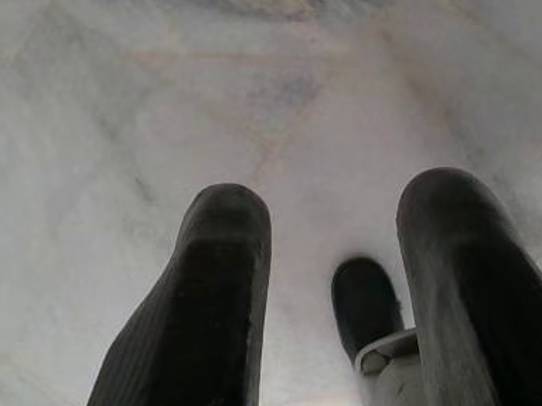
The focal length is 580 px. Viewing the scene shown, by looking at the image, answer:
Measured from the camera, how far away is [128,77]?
662mm

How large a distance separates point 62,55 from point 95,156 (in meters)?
0.123

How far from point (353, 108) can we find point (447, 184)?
21.90 inches

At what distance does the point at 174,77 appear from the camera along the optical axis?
0.656 meters

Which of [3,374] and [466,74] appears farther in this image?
[3,374]

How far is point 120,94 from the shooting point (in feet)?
2.176

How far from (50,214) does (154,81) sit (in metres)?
0.195

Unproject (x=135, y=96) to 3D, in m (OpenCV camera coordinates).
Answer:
(-0.154, -0.121, 0.662)

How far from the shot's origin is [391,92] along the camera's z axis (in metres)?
0.632

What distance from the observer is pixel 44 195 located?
2.216ft

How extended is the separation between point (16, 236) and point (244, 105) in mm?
305

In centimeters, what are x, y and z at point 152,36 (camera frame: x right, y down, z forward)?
(-13.5, -19.1, 65.8)

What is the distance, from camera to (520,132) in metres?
0.620

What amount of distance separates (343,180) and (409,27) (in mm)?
186

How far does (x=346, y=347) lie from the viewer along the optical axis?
61.8 cm

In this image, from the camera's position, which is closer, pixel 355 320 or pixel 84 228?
pixel 355 320

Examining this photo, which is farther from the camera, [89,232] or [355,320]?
[89,232]

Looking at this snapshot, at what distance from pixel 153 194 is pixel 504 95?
407 mm

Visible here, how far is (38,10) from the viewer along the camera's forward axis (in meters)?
0.671

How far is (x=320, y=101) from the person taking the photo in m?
0.640

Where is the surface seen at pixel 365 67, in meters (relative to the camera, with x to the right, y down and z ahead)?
(0.106, -0.152, 0.634)
